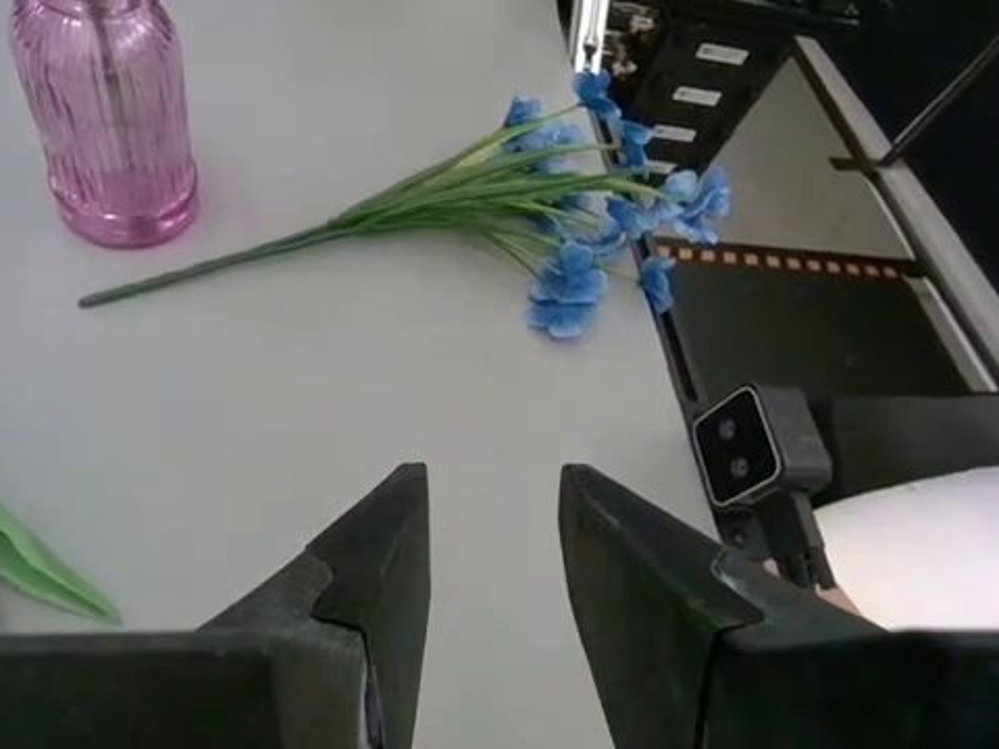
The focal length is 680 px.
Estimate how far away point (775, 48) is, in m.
0.583
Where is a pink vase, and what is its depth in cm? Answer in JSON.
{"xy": [96, 48], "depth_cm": 24.4}
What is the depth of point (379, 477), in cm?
28.3
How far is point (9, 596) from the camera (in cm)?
22.9
